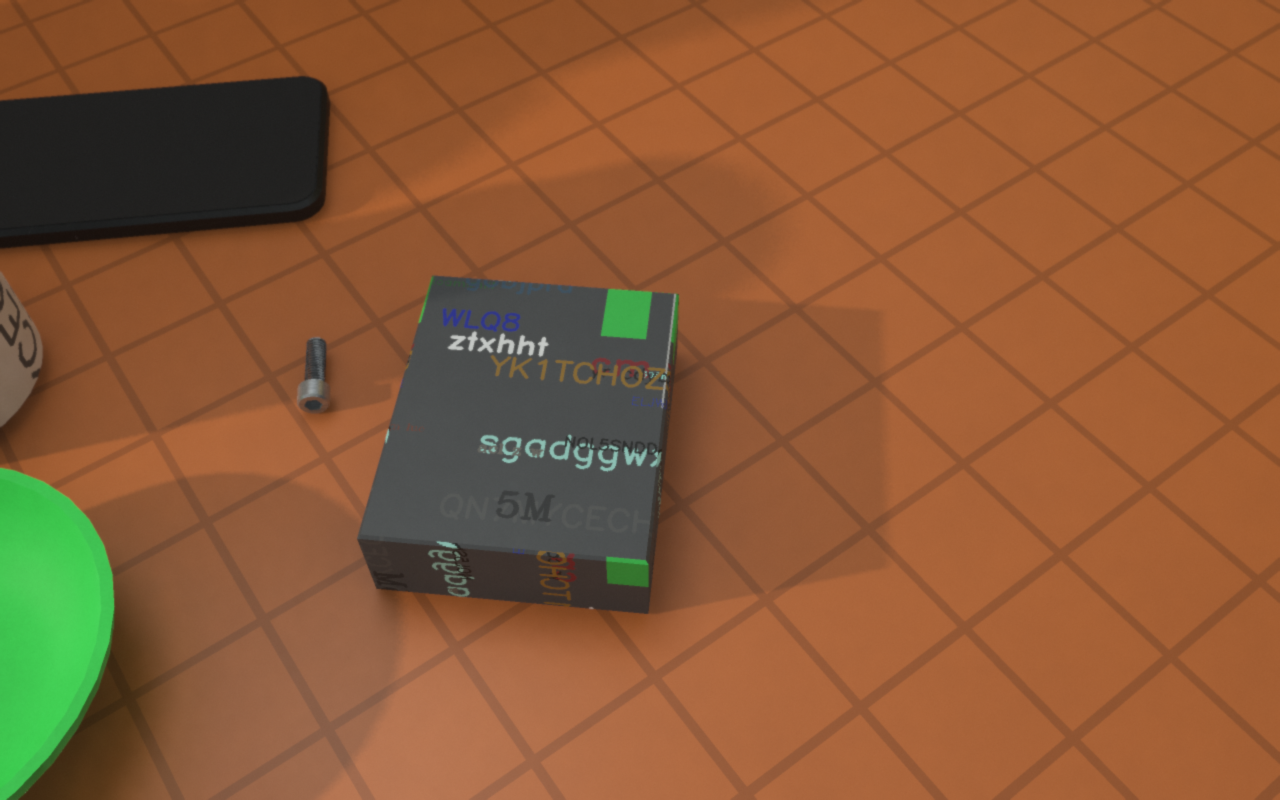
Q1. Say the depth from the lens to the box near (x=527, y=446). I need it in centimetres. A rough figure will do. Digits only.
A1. 30

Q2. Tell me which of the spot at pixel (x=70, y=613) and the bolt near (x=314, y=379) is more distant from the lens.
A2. bolt near (x=314, y=379)

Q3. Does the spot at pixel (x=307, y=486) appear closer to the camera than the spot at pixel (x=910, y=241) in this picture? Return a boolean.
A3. True

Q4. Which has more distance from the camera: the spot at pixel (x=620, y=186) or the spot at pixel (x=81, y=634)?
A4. spot at pixel (x=620, y=186)

